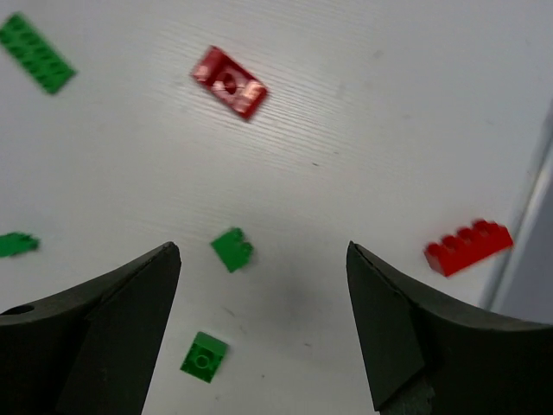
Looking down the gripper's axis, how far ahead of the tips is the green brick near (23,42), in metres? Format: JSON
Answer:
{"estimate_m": 0.209}
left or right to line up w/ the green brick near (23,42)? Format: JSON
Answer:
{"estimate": "left"}
